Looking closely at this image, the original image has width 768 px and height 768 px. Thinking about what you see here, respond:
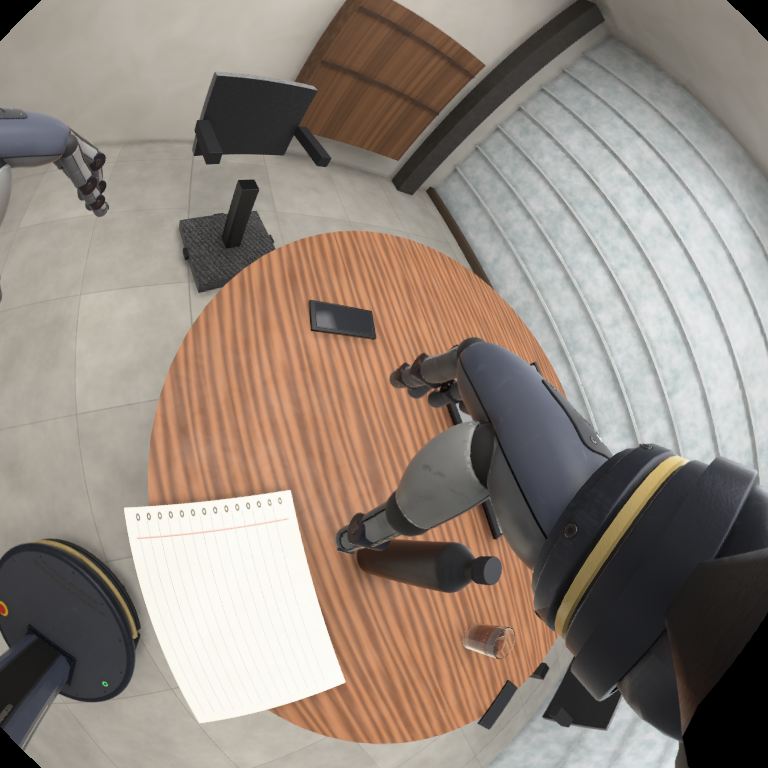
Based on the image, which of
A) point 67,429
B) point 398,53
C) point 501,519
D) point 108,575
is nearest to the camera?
point 501,519

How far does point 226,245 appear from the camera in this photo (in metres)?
1.28

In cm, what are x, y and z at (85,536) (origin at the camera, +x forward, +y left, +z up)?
(62.7, 104.6, -53.5)

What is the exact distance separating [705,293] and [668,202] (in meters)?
0.70

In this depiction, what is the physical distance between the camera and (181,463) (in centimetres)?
37.4

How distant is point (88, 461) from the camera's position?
0.73 meters

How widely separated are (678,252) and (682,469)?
8.395 ft

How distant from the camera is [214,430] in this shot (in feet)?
1.38

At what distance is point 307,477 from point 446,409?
369 millimetres

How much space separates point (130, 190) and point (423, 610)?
2262 millimetres

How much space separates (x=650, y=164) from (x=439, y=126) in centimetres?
178.5

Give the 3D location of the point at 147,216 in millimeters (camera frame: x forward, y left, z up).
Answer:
(1140, 1258, 891)

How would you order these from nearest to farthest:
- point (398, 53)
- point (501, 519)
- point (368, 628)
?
point (501, 519), point (368, 628), point (398, 53)

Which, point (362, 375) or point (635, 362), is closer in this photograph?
point (362, 375)

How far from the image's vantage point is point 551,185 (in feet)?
6.46

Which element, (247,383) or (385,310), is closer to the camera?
(247,383)

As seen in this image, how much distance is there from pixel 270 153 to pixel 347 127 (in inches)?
36.87

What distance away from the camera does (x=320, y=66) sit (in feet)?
3.62

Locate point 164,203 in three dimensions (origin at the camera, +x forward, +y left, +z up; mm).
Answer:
(1217, 1225, 1007)

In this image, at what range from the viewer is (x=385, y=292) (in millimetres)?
744

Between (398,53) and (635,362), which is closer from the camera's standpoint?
(398,53)

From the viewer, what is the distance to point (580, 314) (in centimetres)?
206.7

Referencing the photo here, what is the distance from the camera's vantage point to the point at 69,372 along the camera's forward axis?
766mm
